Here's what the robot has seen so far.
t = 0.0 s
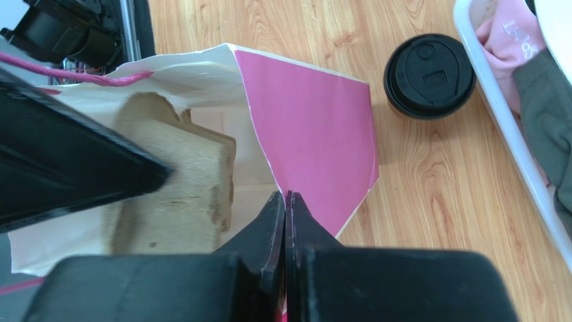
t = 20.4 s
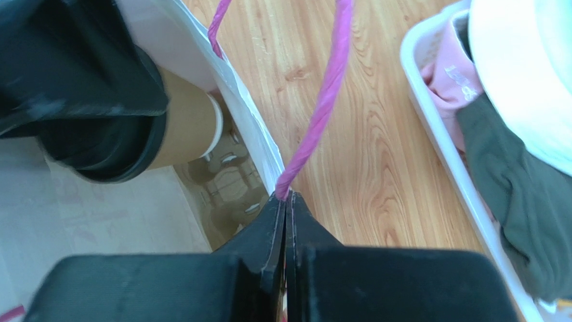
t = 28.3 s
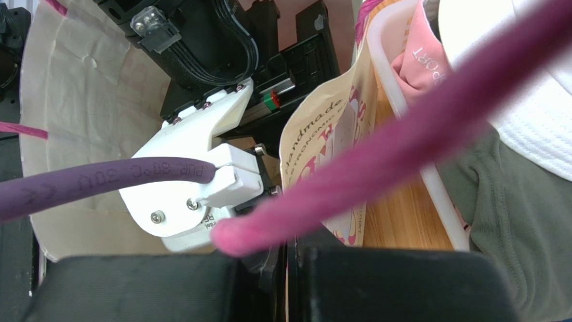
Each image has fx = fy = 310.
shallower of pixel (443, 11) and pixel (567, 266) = pixel (567, 266)
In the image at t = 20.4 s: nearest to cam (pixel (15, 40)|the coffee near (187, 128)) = pixel (15, 40)
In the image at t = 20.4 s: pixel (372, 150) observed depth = 410 millimeters
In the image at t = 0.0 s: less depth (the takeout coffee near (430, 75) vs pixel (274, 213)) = pixel (274, 213)
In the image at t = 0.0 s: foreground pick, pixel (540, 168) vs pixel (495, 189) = pixel (540, 168)
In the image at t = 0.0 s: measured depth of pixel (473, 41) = 300 millimeters
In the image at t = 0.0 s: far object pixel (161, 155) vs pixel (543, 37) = pixel (543, 37)
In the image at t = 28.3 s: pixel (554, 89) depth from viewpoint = 222 millimeters
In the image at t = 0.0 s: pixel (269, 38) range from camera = 449 millimeters
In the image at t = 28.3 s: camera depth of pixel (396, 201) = 360 millimeters
